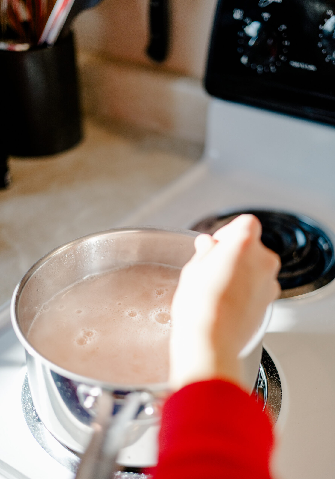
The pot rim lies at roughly 47.5 cm from the camera.
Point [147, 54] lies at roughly 105.1 cm from the camera.
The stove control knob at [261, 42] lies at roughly 80.6 cm from the camera.
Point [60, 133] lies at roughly 99.3 cm from the camera.
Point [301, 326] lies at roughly 67.0 cm from the camera.
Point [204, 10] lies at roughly 94.2 cm from the camera.
